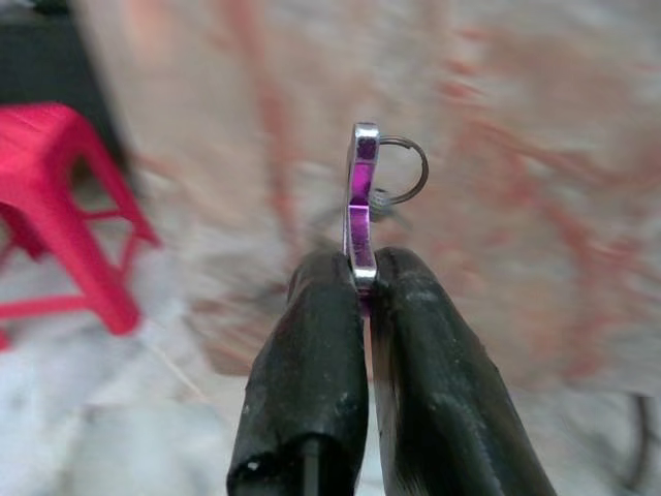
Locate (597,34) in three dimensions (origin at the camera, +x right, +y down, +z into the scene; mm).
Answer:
(197, -150, 307)

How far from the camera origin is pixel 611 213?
1.319 ft

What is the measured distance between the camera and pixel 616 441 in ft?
2.622

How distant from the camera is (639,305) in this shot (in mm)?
478

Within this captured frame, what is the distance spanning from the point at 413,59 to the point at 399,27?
0.086 ft

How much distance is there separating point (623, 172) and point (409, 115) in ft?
0.663

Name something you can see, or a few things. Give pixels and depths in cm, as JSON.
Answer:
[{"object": "purple key tag", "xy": [359, 200], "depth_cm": 10.1}]

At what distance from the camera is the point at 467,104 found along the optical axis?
0.345m

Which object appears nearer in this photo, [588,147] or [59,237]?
[588,147]

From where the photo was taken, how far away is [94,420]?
2.764 feet

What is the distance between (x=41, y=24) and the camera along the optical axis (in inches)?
37.40

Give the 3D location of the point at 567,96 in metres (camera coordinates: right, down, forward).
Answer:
(0.192, -0.115, 0.336)

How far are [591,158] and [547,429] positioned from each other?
26.08 inches

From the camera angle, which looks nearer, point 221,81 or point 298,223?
point 221,81

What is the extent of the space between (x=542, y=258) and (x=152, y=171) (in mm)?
411

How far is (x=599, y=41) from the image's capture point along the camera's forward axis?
0.310 metres

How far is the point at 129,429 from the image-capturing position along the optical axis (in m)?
0.828

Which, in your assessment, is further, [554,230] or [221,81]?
[554,230]
